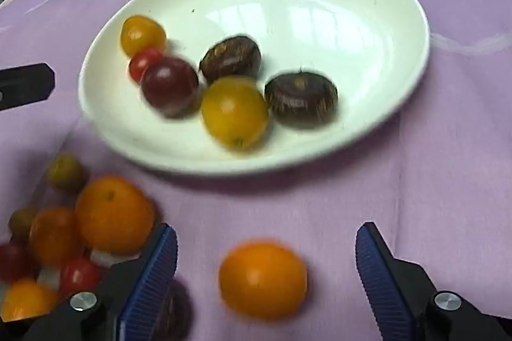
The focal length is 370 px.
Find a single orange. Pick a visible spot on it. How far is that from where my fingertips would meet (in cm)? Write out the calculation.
Where the fingertips would meet: at (270, 237), depth: about 12.9 cm
Single orange: at (263, 280), depth: about 14.0 cm
Forward = object depth - fingertip depth = 14.0 - 12.9 = 1.1 cm
Right of the fingertips: about -0.3 cm
Down from the fingertips: about 2.2 cm
Distance = sqrt(forward^2 + right^2 + down^2) = sqrt(1.1^2 + (-0.3)^2 + 2.2^2) = 2.5 cm
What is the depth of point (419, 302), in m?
0.076
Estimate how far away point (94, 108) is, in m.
0.226
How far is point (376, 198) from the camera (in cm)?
18.7
